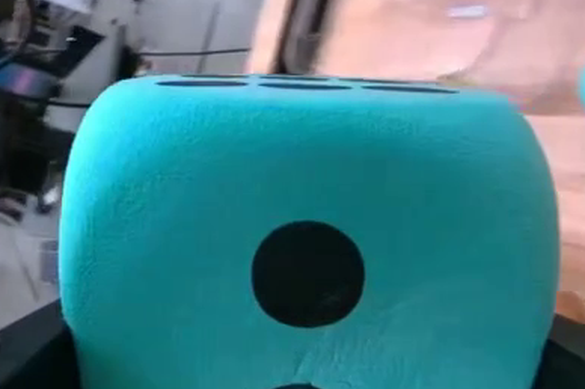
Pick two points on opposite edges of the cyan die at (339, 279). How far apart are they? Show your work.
Physical span ≈ 7.6 cm
Edge pixels: (61, 279), (557, 279)
Apparent span = 557 − 61 = 496 px
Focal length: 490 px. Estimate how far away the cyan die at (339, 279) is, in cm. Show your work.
Distance from the camera = focal length × physical span / apparent span = 490 × 7.6 / 496 = 7.5 cm
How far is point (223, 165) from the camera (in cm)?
7.0
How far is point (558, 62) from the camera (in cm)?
40.2
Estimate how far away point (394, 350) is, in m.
0.077
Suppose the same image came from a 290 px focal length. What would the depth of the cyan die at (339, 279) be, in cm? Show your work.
Distance from the camera = focal length × physical span / apparent span = 290 × 7.6 / 496 = 4.4 cm
